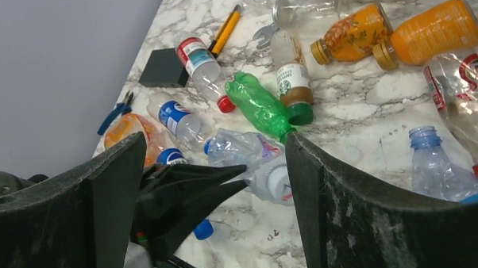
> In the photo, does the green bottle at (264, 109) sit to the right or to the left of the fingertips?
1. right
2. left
1
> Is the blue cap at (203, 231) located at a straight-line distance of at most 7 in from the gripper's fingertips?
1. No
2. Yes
1
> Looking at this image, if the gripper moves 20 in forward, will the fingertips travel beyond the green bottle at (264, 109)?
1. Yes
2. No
1
